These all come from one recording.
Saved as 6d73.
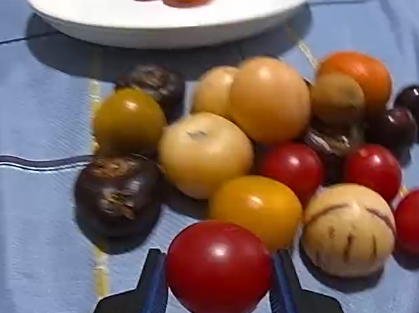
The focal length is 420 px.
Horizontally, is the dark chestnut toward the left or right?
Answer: Left
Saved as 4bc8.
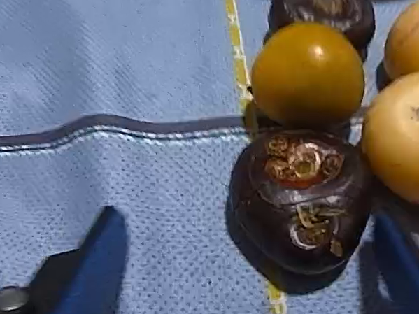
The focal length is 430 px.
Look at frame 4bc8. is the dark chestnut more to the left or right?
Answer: Right
